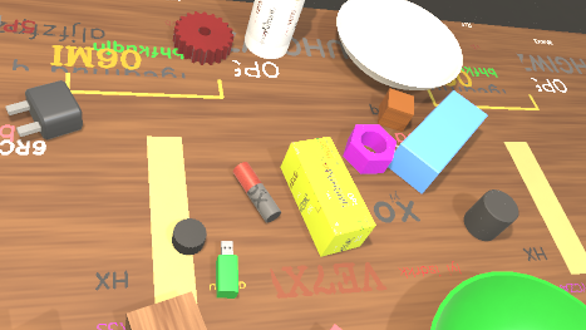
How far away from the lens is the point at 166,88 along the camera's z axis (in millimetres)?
474

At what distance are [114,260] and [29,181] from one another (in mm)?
87

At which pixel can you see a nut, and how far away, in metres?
(373, 141), 0.491 metres

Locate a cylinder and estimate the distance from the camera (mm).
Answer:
(491, 215), 445 mm

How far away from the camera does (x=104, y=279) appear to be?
36.3cm

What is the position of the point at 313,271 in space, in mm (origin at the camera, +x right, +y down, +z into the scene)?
(15, 79, 409)

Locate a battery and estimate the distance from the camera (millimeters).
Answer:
(256, 192), 420 millimeters

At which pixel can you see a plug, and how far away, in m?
(226, 272), 0.376 m

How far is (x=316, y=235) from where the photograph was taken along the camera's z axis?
1.367 ft

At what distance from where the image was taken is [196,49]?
487 mm

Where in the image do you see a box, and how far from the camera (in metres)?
(326, 196), 0.408 metres

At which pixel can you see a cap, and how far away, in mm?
(188,236), 384 mm

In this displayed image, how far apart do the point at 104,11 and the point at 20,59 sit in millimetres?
95

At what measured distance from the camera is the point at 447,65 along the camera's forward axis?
56.9 cm

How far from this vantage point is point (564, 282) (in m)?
0.467

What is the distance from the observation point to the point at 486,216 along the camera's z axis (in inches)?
17.70

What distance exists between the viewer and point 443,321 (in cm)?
38.3

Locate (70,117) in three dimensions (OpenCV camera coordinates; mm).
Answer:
(-164, -35, 404)
